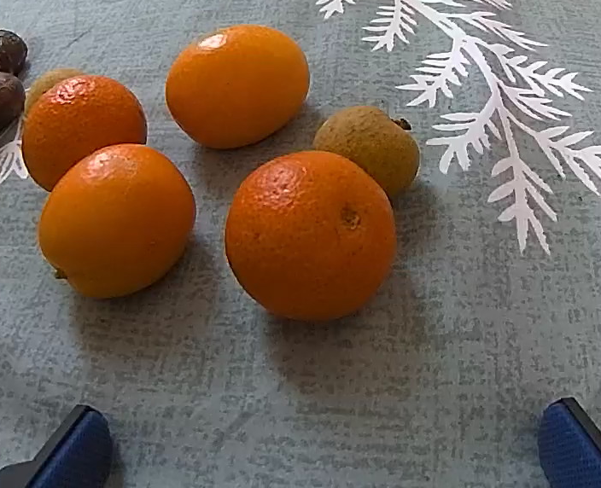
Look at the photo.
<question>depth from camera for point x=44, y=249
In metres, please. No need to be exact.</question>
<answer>It's roughly 0.12m from the lens.</answer>
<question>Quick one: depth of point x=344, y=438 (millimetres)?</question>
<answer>I'd estimate 107mm.</answer>
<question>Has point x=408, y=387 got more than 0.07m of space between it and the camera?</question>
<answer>Yes.</answer>
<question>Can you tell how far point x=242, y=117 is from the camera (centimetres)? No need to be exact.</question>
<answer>Its depth is about 15cm.</answer>
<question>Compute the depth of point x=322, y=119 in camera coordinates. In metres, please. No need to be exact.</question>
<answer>Somewhere near 0.17m.</answer>
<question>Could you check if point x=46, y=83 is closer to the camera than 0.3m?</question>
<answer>Yes.</answer>
